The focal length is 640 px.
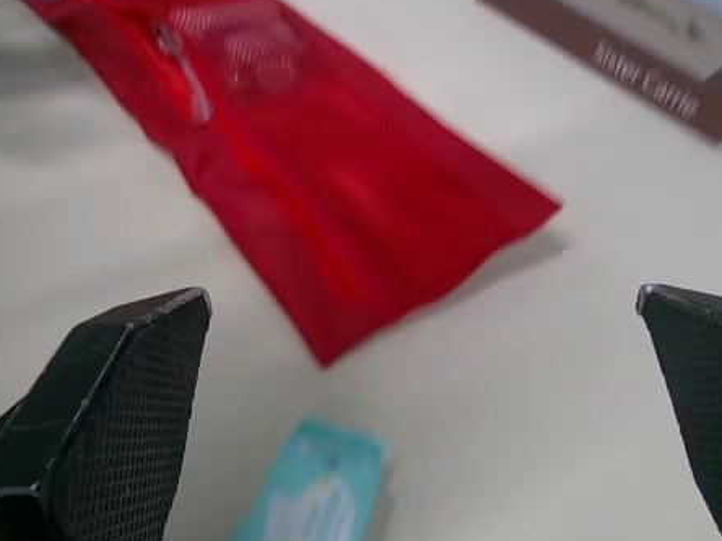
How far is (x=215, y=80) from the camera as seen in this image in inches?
17.03

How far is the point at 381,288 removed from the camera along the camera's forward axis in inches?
13.39

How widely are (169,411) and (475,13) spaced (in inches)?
23.10

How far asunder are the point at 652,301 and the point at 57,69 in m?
0.442

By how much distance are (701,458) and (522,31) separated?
1.870 ft

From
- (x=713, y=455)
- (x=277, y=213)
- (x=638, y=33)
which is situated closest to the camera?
(x=713, y=455)

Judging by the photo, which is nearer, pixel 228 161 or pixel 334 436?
pixel 334 436

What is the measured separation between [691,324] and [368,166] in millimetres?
330

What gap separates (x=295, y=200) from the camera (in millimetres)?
372

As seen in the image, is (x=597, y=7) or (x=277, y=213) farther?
(x=597, y=7)

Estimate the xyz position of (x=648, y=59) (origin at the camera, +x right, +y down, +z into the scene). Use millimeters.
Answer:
(241, -178, 529)

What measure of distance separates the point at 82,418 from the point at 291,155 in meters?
0.350

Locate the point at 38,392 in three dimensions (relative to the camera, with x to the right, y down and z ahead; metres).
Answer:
(-0.034, 0.013, 0.065)

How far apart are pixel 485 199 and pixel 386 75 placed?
0.470ft

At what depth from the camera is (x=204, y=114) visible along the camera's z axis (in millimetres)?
413

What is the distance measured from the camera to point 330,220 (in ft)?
1.204

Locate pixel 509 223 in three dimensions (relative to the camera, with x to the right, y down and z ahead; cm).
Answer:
(9.1, -2.9, 38.6)

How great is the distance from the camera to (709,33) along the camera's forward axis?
0.577 meters

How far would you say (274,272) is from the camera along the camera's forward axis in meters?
0.338

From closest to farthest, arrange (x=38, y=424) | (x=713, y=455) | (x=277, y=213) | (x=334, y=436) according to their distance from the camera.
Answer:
1. (x=38, y=424)
2. (x=713, y=455)
3. (x=334, y=436)
4. (x=277, y=213)

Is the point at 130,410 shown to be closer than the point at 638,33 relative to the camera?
Yes

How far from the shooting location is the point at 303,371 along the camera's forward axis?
0.307 m

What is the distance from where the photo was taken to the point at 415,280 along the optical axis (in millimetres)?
348
